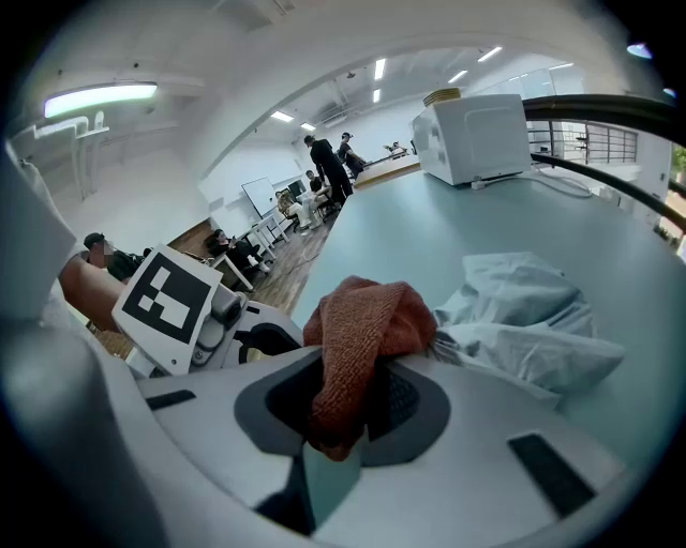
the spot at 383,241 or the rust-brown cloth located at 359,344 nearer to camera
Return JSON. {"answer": "rust-brown cloth located at 359,344"}
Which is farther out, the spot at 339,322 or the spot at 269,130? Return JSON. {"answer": "spot at 269,130"}
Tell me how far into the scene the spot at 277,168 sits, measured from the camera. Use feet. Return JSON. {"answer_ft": 14.5}
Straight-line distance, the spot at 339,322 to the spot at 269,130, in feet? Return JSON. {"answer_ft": 20.3}
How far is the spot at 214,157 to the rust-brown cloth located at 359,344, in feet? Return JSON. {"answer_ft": 12.9}
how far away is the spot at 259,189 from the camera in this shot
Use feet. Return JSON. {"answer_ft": 11.8}
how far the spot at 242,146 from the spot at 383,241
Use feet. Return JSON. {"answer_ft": 17.4}
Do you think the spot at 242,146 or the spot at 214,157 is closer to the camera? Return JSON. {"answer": "spot at 214,157"}
